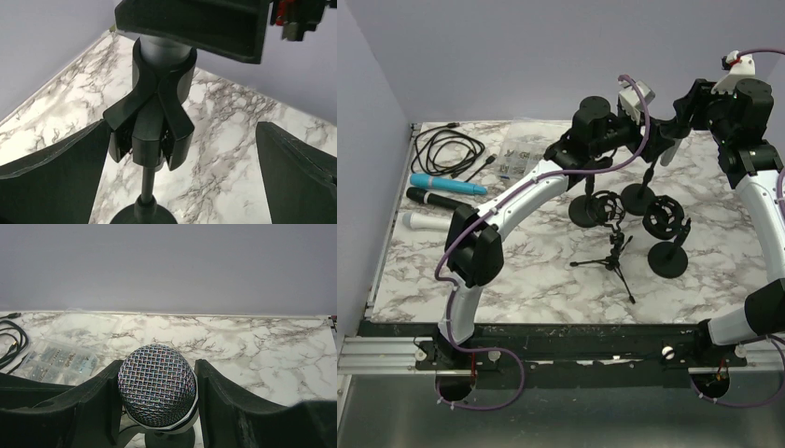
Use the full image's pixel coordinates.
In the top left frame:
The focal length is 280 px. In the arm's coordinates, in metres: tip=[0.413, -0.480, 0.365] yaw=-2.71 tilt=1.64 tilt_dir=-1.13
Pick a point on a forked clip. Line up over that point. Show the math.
Forked clip: pixel (150, 113)
Going straight down, the gripper lands at: (182, 143)
Error right in the image: about -0.020 m
Error up in the image: about 0.019 m
Image right, in the arm's axes = (cos(yaw), sin(yaw)) = (cos(-2.71), sin(-2.71)) = (-0.908, -0.418)
Image up, in the arm's axes = (-sin(yaw), cos(yaw)) = (0.418, -0.908)
Move = error right * image right + error up * image up = -0.020 * (-0.908, -0.418) + 0.019 * (0.418, -0.908) = (0.026, -0.009) m
Goal = tip + move = (0.413, -0.480) + (0.026, -0.009) = (0.439, -0.489) m
Length of the move = sqrt(0.026^2 + (-0.009)^2) = 0.028 m
Lined up before moving (within 0.02 m)? 0.028 >= 0.02, so no
